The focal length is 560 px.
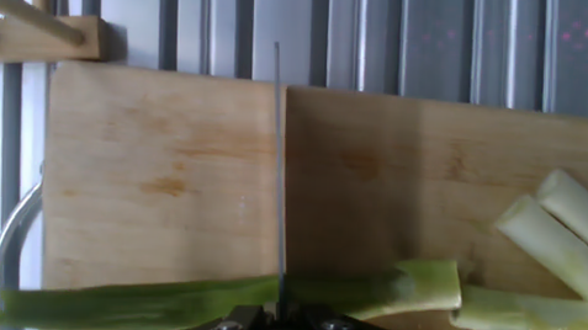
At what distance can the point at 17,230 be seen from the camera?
0.281m

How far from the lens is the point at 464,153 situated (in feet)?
0.883

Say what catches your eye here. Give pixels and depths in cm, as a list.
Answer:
- knife [277,163]: 26.8 cm
- wooden cutting board [165,152]: 26.7 cm

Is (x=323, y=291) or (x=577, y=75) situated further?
(x=577, y=75)

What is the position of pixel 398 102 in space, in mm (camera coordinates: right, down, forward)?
(51, -30, 269)

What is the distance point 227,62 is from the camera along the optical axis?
283 millimetres

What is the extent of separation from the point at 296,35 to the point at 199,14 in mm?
51

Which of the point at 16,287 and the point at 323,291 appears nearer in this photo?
the point at 323,291

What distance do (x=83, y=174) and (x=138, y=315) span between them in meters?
0.073

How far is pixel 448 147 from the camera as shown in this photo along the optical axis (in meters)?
0.269

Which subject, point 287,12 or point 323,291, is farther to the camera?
point 287,12

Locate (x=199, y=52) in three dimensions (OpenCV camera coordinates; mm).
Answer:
(-48, -58, 283)

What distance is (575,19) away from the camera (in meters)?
0.285

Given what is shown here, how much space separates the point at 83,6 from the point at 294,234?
0.512ft

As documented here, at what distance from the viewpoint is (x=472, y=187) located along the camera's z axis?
10.60 inches

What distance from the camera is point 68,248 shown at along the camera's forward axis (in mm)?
269

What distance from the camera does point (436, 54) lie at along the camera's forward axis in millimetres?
285

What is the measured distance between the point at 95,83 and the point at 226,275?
4.39 inches
